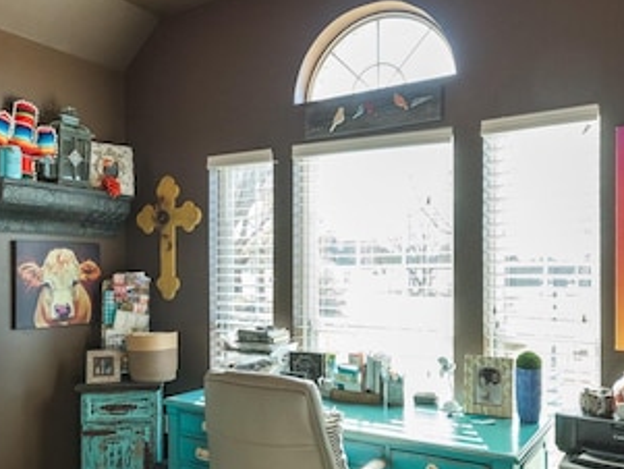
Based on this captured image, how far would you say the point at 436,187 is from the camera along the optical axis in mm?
3067

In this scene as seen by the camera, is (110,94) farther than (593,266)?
Yes

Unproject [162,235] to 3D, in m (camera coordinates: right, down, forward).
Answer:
(-0.99, 0.01, 3.88)

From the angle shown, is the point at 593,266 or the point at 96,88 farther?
the point at 96,88

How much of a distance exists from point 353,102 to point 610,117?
1.22 meters

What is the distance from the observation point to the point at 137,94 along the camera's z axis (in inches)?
161

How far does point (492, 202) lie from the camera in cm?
291

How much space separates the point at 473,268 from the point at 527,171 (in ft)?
1.65

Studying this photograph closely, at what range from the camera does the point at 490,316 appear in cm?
287

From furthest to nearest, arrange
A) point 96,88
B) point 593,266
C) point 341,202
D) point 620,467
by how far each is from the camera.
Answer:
point 96,88 > point 341,202 > point 593,266 > point 620,467

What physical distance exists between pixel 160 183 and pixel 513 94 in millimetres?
2212

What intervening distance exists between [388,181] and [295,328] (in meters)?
0.97

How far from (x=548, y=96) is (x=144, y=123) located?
253 cm

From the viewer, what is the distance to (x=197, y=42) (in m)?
3.85

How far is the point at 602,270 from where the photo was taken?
103 inches

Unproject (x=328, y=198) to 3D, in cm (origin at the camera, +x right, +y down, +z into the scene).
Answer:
(8, -20, 339)

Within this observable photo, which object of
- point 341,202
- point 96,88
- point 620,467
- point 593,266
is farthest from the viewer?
point 96,88

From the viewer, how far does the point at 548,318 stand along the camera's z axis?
275 centimetres

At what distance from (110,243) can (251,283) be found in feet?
3.55

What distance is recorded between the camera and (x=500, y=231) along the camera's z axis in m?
2.89

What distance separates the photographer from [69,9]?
11.7ft

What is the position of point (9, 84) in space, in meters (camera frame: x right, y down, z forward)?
(-1.78, -0.88, 3.45)
